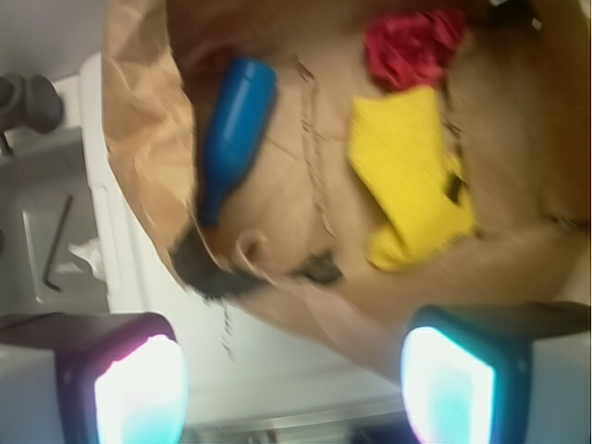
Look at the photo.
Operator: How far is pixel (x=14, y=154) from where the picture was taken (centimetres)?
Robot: Roughly 26.6 centimetres
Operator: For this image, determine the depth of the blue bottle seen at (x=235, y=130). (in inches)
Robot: Roughly 8.3 inches
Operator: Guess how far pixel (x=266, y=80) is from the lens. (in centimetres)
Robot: Roughly 21.3 centimetres
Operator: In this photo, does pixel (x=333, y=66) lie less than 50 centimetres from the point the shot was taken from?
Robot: Yes
